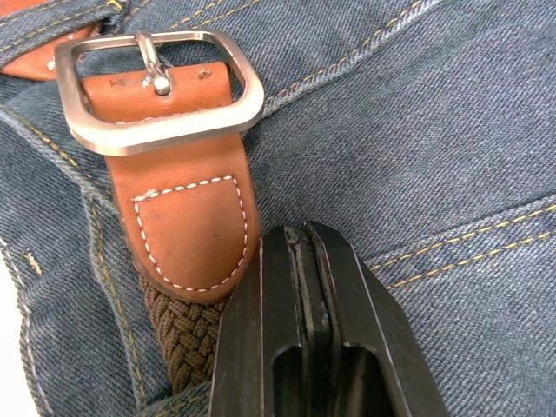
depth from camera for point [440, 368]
0.079 meters.

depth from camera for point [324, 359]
0.060 meters.

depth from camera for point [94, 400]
0.085 meters.

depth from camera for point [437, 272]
0.087 meters.

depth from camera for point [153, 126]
0.086 meters.

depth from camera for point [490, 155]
0.094 meters.

